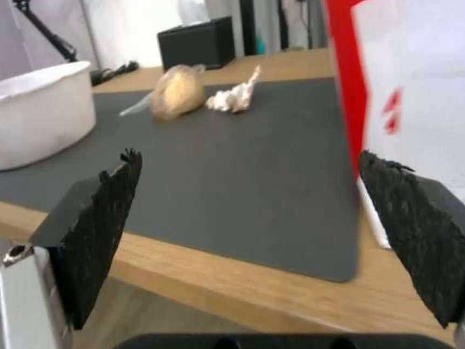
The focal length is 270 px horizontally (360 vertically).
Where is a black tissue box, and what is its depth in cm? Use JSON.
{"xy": [206, 43], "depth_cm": 74.9}
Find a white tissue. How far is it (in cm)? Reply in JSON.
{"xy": [233, 100], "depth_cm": 45.3}
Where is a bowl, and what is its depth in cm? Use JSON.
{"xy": [27, 116], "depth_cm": 41.0}
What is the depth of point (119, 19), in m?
1.011
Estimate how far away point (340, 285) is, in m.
0.190
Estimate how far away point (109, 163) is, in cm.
39.3
